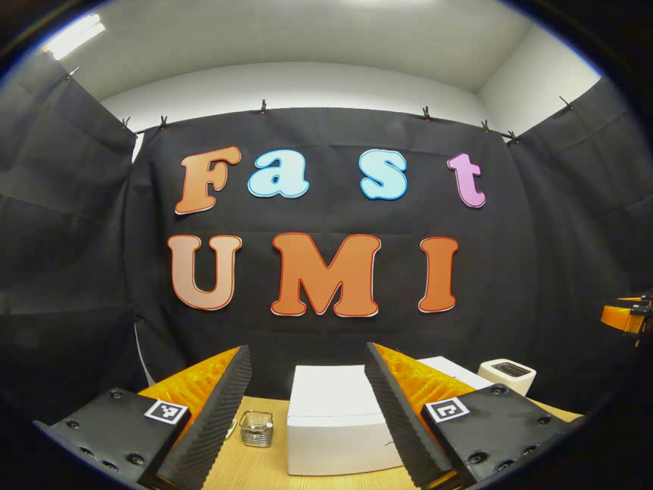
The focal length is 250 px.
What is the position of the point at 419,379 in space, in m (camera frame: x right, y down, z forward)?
(0.048, 0.074, 0.096)

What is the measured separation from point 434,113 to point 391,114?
0.439 metres

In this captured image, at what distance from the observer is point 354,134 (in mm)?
901

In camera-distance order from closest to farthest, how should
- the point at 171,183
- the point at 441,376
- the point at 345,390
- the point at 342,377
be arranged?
1. the point at 441,376
2. the point at 345,390
3. the point at 342,377
4. the point at 171,183

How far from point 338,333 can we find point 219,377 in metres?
0.690

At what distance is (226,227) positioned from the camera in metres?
0.793

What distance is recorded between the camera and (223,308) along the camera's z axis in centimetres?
74.5

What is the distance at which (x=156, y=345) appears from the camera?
0.762 m

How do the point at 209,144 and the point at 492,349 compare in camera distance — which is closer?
the point at 492,349

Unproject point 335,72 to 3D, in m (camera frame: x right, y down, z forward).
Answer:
(0.085, -1.135, 1.077)

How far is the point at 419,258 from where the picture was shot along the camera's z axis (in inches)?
30.98

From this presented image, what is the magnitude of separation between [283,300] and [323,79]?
130.9 cm

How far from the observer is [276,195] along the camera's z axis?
82.8 centimetres

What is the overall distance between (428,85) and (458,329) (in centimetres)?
160.8

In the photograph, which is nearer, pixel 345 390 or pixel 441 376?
pixel 441 376

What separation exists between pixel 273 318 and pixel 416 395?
712 mm

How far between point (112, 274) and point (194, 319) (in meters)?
0.422

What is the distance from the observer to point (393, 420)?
78 mm

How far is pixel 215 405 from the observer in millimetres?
72

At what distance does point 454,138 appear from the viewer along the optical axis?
920 mm

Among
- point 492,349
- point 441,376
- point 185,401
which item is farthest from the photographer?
point 492,349

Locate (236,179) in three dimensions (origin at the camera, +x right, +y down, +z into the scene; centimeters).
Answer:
(-33.8, -28.6, 84.9)
